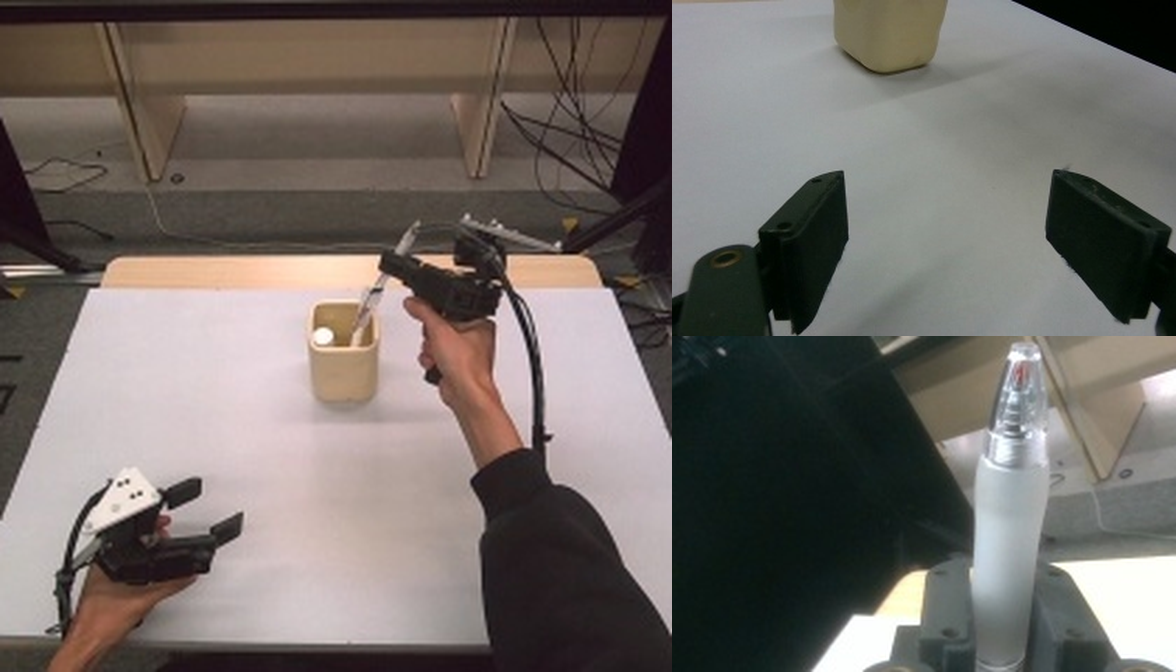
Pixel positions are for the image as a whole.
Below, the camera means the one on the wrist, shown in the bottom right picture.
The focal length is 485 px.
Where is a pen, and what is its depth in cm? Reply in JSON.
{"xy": [1012, 522], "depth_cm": 7.7}
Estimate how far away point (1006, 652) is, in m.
0.09
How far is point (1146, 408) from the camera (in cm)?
207.5
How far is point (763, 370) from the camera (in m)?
1.25
